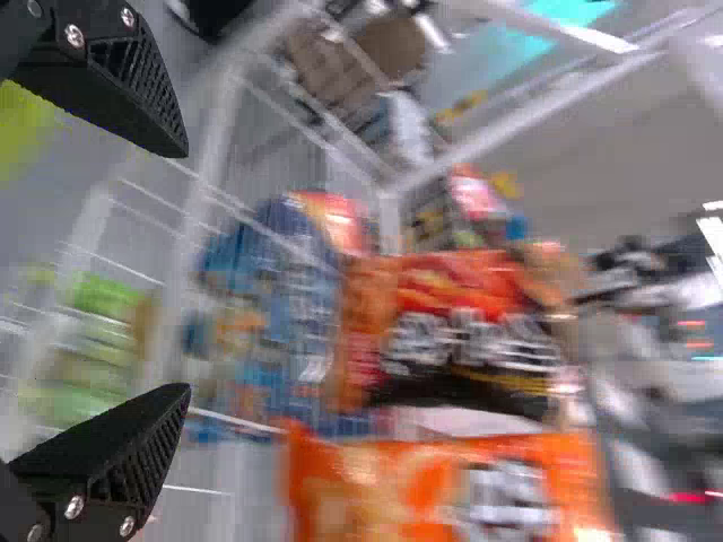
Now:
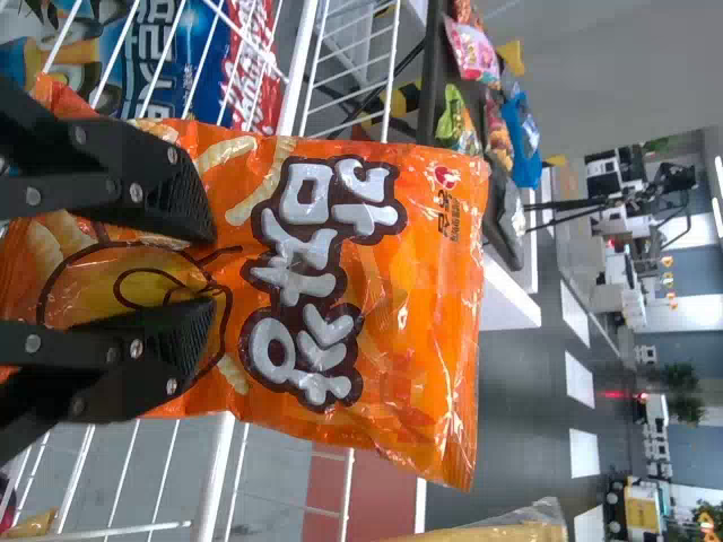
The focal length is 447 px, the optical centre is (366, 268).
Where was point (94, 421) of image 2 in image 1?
on the gripper
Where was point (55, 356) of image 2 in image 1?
on the gripper
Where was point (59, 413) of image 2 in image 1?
on the gripper
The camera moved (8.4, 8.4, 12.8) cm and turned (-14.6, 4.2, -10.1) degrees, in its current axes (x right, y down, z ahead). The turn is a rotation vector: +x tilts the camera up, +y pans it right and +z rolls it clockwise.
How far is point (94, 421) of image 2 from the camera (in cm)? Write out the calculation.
Match in image 1: it moves with the camera, so can't triangulate
Estimated depth ≈ 11.1 cm
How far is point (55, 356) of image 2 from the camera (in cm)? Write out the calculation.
Match in image 1: it moves with the camera, so can't triangulate
Estimated depth ≈ 9.7 cm
